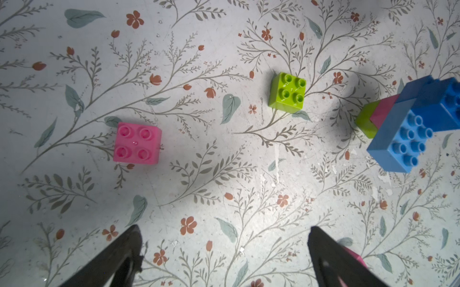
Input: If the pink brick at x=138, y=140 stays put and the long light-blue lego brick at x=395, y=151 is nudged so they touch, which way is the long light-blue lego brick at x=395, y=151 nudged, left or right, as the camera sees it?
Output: left
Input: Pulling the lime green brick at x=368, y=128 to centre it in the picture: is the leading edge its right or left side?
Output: left
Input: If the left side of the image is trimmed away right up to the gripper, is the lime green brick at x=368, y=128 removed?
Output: no
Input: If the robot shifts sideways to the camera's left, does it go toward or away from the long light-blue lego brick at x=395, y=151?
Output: away from
